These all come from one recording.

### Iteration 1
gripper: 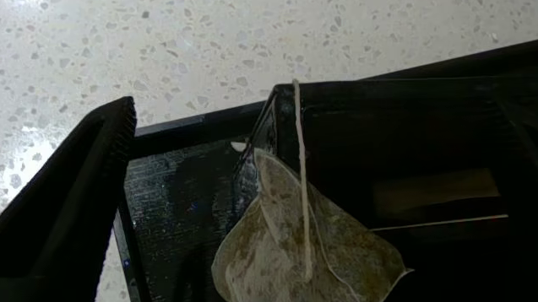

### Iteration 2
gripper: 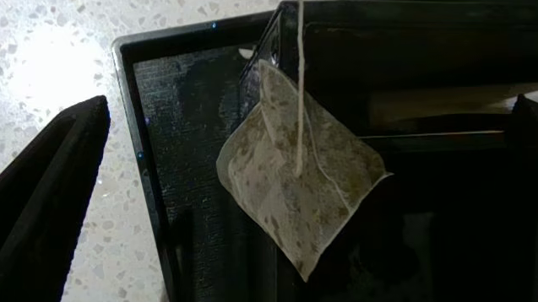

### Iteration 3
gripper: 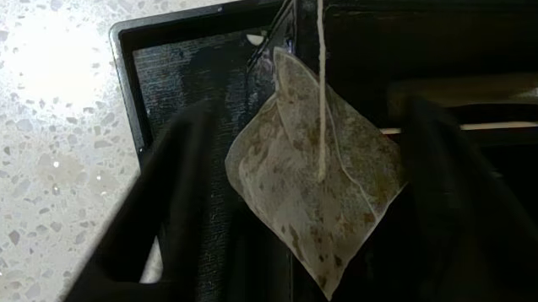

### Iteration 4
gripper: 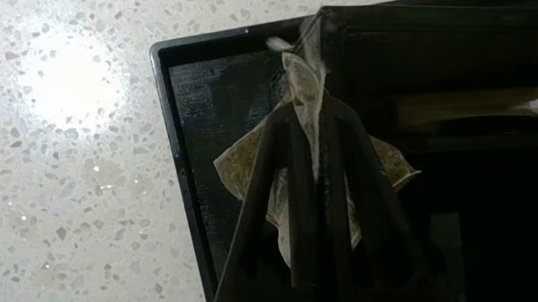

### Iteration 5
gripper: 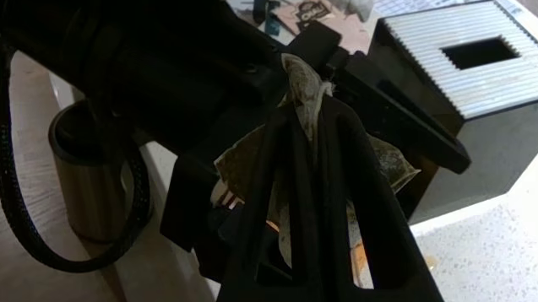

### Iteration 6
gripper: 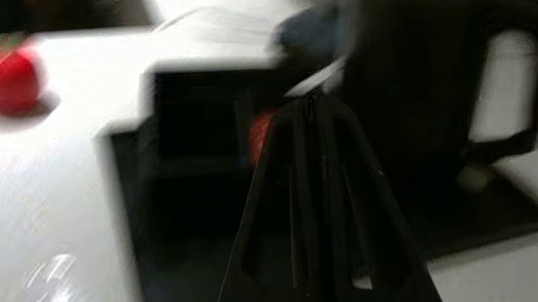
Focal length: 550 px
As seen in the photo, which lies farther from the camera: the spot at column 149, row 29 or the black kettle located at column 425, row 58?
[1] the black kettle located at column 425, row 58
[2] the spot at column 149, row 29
[2]

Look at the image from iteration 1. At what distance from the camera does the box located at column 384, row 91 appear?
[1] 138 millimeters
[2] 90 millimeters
[1]

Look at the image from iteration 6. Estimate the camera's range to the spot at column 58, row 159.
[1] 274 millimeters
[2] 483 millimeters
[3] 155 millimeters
[2]

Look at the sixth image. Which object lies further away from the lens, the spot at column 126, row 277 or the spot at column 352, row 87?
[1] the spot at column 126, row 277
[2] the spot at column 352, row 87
[2]

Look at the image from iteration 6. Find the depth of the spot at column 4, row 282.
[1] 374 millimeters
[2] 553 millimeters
[1]

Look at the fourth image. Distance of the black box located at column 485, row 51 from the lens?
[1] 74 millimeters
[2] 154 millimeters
[2]

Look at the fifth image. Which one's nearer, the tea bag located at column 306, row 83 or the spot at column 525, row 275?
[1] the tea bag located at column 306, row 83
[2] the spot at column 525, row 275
[1]

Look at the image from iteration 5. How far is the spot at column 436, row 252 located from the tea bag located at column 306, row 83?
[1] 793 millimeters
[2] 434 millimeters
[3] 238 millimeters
[2]

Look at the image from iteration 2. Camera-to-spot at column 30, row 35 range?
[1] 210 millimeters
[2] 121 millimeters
[1]

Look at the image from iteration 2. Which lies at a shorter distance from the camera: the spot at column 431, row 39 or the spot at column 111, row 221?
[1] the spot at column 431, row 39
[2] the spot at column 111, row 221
[1]

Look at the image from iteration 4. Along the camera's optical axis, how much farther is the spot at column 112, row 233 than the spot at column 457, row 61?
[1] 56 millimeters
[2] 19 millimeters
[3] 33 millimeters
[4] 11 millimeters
[1]

